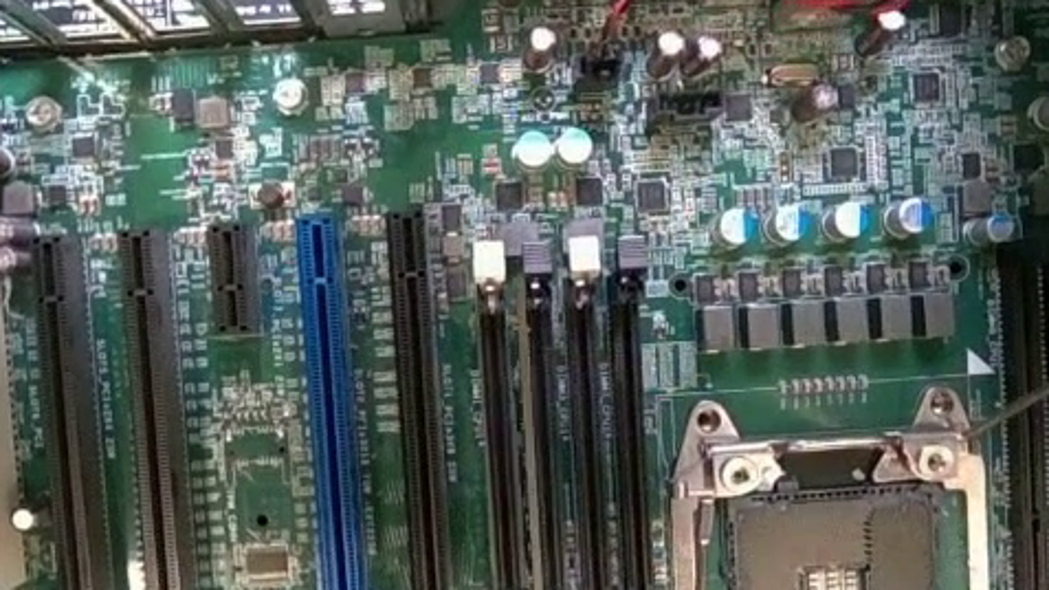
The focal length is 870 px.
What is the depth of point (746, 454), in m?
0.20
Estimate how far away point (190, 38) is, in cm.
20.1
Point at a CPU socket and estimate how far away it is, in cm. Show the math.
Pixel: (838, 586)
Endpoints: (674, 588), (991, 570)
Size in pixels = √((991 − 674)² + (588 − 570)²) = 318 px
True size ≈ 7.8 cm
Depth = focal length × true size / size in pixels = 870 × 7.8 / 318 = 21.3 cm
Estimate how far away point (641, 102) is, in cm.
20.5
